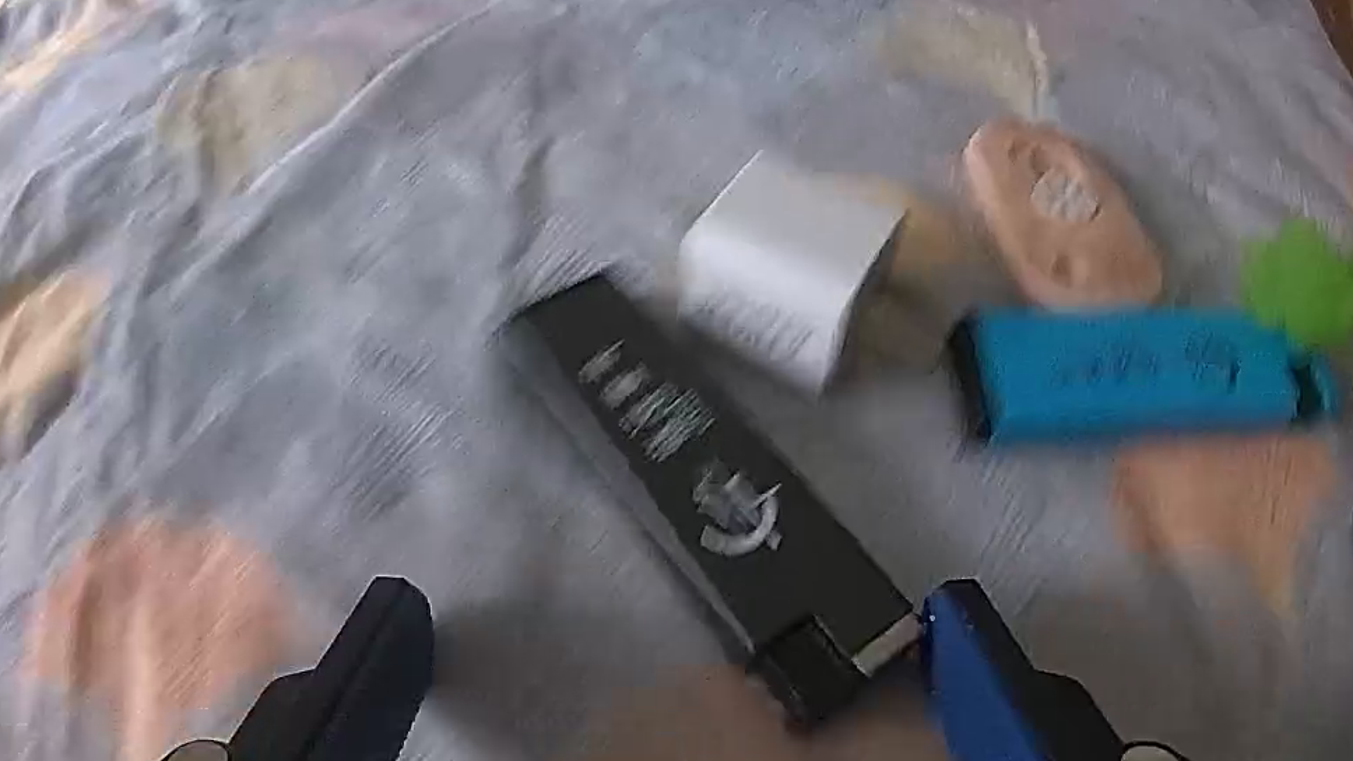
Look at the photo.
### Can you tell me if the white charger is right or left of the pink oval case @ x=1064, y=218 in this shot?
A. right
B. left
B

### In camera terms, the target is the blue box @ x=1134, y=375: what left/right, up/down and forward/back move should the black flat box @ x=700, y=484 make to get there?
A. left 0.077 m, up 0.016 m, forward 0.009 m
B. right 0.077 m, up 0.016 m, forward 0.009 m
B

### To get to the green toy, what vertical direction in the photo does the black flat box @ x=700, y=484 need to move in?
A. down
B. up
B

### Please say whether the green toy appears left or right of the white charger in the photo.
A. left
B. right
B

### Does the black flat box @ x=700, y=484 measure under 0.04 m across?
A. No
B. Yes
B

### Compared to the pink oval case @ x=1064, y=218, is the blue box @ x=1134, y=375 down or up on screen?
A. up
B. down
B

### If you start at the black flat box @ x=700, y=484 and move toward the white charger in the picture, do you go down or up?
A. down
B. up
B

